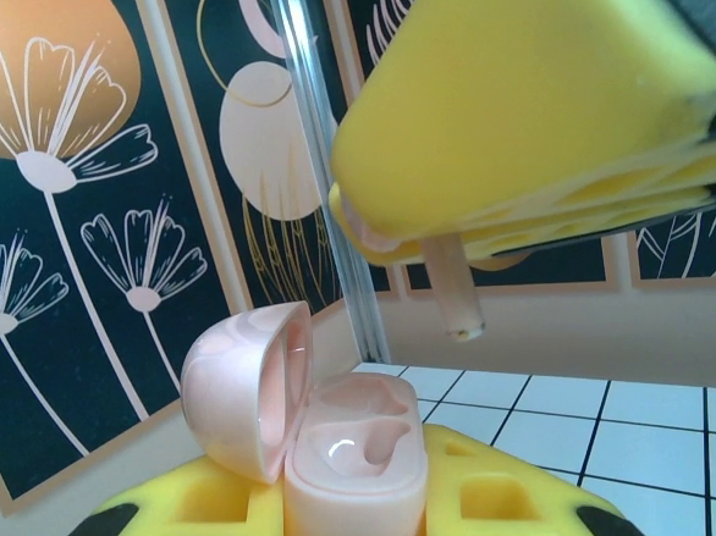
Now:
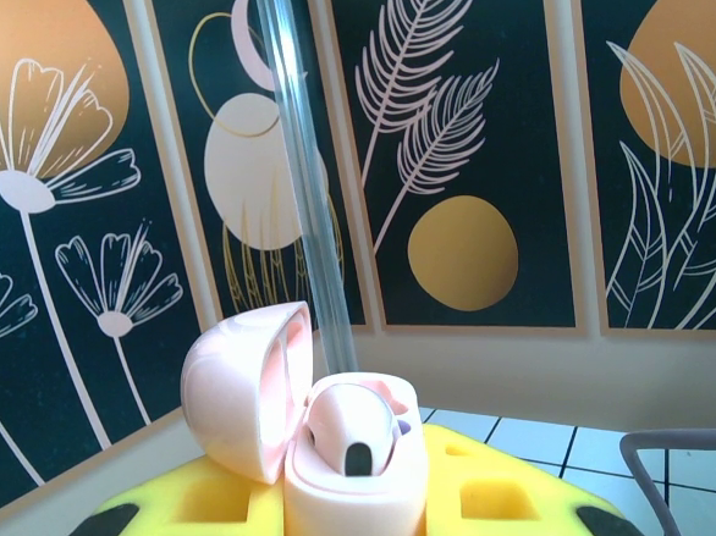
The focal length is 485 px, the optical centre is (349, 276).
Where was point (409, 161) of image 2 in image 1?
hidden
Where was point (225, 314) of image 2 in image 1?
[249, 287]
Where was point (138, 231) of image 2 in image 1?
[159, 206]
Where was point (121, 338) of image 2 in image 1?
[151, 313]
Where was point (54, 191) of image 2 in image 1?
[74, 170]
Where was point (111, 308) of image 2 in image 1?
[139, 283]
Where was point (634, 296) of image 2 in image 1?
[667, 244]
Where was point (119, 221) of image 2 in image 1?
[139, 197]
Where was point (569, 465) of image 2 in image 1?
[604, 418]
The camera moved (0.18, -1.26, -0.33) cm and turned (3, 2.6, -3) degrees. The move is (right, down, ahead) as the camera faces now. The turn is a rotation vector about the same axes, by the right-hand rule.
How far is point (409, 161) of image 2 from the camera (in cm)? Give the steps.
Same point in image 1: hidden, so can't triangulate
Estimated depth ≈ 75.2 cm
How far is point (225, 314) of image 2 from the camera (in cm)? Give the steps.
Same point in image 1: (249, 287)
Lens distortion: small
Without the rotation = (249, 287) rotated by (-3, -2.6, 3) degrees = (224, 307)
Disparity in y = 307 − 314 = -7 px, too small to triangulate
Estimated depth ≈ 70.5 cm
